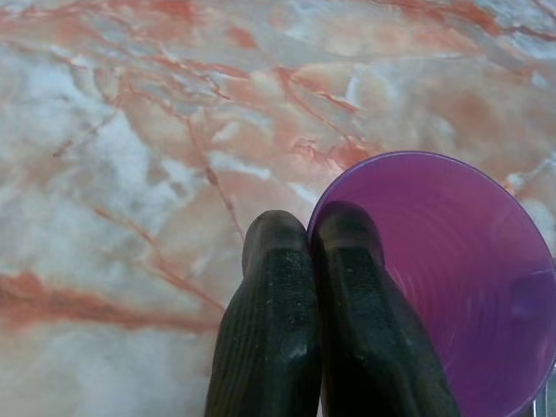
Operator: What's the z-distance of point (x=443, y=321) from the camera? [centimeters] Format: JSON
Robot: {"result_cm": 13.0}
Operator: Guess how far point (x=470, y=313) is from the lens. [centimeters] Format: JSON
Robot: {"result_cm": 12.3}
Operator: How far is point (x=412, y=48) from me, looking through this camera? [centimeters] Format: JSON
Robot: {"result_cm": 30.4}
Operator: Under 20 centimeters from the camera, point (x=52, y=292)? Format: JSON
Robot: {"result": true}
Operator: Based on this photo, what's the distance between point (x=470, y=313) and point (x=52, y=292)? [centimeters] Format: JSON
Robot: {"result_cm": 16.4}
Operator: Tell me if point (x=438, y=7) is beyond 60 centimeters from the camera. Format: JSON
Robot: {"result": false}
